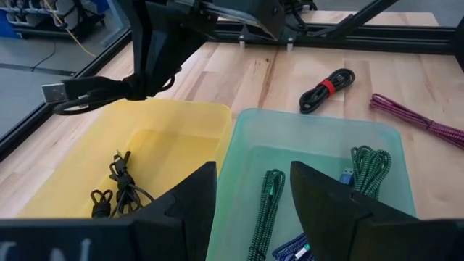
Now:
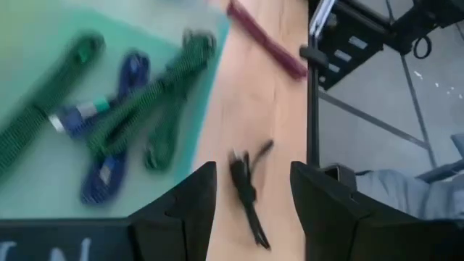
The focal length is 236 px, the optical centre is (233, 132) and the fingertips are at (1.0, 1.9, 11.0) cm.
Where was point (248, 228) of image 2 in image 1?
out of view
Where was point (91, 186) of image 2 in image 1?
out of view
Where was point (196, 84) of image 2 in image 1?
[381, 186]
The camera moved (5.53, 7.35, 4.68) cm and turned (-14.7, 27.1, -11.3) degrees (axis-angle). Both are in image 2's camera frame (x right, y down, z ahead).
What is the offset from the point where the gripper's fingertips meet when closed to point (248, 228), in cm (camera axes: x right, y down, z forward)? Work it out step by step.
In image 1: out of view, so can't triangulate
Estimated depth ≈ 23.8 cm
Right of the camera = (x - centre x) * depth / focal length = (248 - 233) * 23.8 / 236 = 1.5 cm
Down from the camera = (y - centre y) * depth / focal length = (228 - 132) * 23.8 / 236 = 9.7 cm
From the fingertips = (right, down, depth) - fingertips = (1.5, 9.7, 23.8) - (1.0, 1.9, 11.0) = (0.5, 7.8, 12.8) cm
Would the fingertips close on that exact spot? no
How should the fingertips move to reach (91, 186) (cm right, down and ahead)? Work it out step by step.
In image 1: out of view, so can't triangulate
Estimated depth ≈ 19.1 cm
Right of the camera ≈ -11.7 cm
Down from the camera ≈ 4.4 cm
From the fingertips = (right, down, depth) - fingertips = (-11.7, 4.4, 19.1) - (1.0, 1.9, 11.0) = (-12.7, 2.5, 8.1) cm
Would the fingertips close on that exact spot? no
